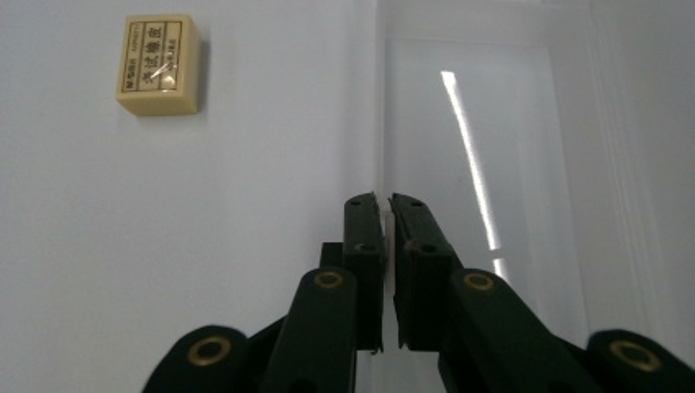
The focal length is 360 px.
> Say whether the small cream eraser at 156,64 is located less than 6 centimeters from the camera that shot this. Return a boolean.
false
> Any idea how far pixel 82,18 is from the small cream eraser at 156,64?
about 5.0 centimeters
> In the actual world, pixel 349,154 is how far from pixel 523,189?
about 6.1 centimeters
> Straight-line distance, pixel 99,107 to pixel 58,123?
about 1.5 centimeters
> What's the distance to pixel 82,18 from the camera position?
about 13.7 centimeters
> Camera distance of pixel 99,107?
about 12.7 centimeters
